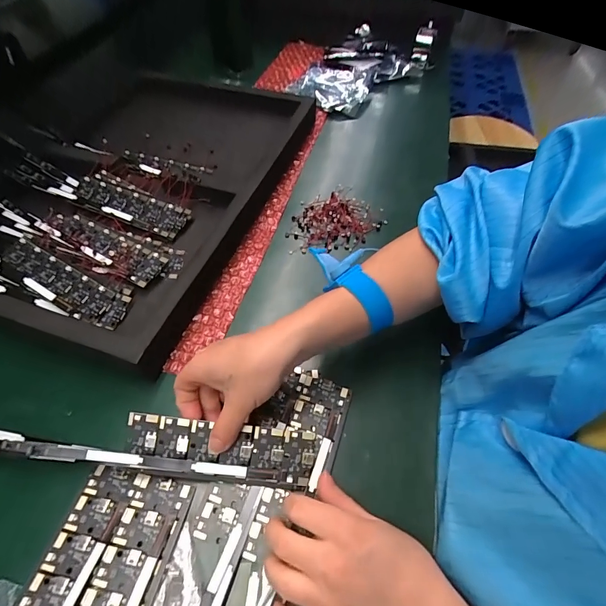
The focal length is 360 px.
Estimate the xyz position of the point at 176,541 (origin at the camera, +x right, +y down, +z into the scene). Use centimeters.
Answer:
(-8.4, 15.8, 23.9)

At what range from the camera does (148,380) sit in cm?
30.4

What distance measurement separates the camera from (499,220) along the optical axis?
0.24 metres

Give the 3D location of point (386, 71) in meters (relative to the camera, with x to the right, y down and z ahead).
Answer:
(0.148, -0.412, 0.642)

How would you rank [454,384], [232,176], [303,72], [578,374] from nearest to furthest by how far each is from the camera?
[578,374], [454,384], [232,176], [303,72]

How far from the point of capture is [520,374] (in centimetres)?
22.3

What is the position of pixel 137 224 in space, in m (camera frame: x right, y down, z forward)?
(-0.174, -0.083, 0.380)

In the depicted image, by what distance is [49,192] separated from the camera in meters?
0.40

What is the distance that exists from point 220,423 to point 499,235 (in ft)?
0.74

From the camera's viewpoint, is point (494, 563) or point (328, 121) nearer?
point (494, 563)

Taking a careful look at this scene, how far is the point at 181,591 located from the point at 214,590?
0.075 ft

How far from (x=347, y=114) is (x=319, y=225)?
0.866 feet

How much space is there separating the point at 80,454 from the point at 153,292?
14.6 centimetres

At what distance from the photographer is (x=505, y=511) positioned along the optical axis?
0.20 metres

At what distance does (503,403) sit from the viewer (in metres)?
0.24

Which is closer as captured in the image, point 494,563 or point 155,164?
point 494,563

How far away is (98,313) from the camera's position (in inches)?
12.50

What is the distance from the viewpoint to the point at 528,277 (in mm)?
223

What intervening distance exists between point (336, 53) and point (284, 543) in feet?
2.41

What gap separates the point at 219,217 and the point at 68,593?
1.043 feet

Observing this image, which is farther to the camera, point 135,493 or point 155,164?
point 155,164

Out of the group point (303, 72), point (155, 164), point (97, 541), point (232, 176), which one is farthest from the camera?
point (303, 72)

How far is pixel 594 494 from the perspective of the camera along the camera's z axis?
15.9 centimetres
